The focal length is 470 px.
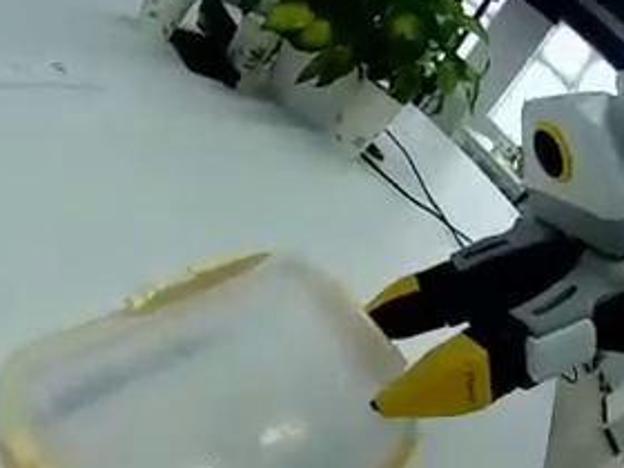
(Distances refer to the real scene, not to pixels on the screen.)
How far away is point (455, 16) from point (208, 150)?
0.388 m

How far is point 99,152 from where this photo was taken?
12.74 inches

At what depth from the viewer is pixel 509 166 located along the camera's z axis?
3252 millimetres

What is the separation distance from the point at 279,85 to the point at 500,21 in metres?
5.205

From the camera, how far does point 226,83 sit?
61.3 cm

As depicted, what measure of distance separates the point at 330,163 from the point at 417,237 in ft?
0.483

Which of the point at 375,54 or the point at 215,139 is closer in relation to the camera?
the point at 215,139

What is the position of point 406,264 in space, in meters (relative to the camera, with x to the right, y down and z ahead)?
(0.108, 0.031, 0.529)

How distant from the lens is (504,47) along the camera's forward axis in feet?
15.484

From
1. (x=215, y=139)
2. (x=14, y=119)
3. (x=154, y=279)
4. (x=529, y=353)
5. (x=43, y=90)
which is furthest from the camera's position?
(x=215, y=139)

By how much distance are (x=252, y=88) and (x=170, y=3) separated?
173mm

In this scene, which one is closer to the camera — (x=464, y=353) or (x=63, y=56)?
(x=464, y=353)

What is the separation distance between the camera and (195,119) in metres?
0.466

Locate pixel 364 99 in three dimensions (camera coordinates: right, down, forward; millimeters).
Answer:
(79, -182, 629)

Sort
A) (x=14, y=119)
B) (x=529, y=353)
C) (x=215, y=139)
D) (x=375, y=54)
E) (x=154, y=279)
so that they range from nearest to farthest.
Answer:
(x=529, y=353) → (x=154, y=279) → (x=14, y=119) → (x=215, y=139) → (x=375, y=54)

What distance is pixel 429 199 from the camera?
0.808m

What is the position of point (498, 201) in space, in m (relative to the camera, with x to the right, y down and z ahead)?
(0.602, -0.117, 1.426)

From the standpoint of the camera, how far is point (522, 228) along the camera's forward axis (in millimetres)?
244

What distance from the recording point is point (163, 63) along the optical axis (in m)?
0.551

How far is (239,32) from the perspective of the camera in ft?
2.203

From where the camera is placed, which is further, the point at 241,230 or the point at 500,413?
the point at 500,413

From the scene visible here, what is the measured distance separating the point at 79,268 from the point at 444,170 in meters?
1.023

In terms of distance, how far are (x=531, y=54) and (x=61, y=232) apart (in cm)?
540.6
